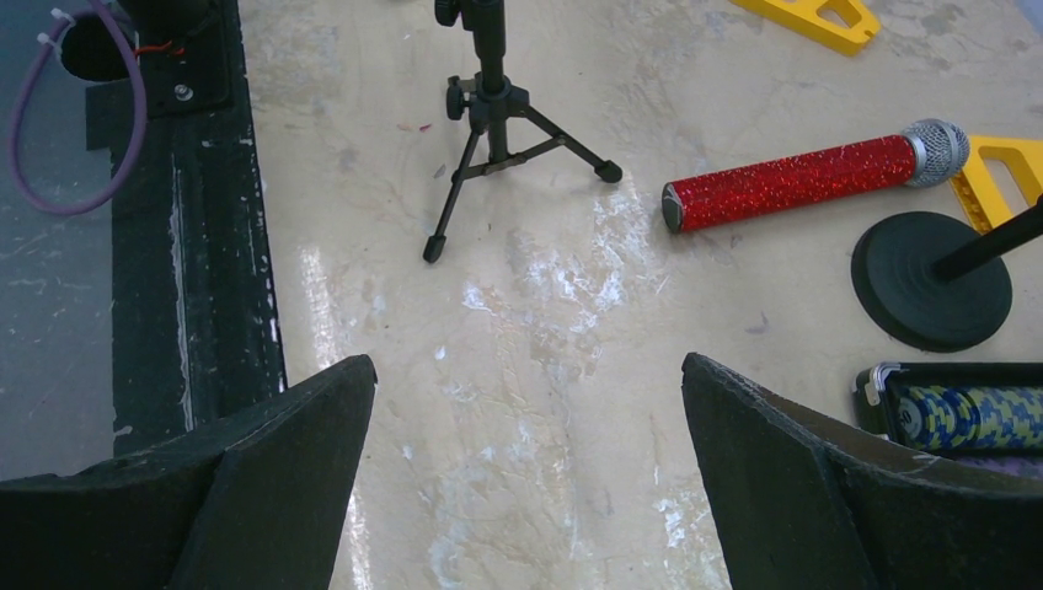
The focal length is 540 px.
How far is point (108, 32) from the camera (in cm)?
46.7
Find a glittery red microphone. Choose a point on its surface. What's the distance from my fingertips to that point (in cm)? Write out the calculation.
Where the fingertips would meet: pixel (524, 397), depth ≈ 14.8 cm
Glittery red microphone: pixel (918, 159), depth ≈ 39.0 cm
Forward = object depth - fingertip depth = 39.0 - 14.8 = 24.2 cm
Right of the fingertips ≈ 28.8 cm
Down from the fingertips ≈ -13.2 cm
Straight-line distance = sqrt(forward^2 + right^2 + down^2) = sqrt(24.2^2 + 28.8^2 + (-13.2)^2) = 39.9 cm
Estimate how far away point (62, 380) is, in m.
0.362
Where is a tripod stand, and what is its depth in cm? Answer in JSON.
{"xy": [483, 97], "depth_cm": 33.9}
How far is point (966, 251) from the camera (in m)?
0.354
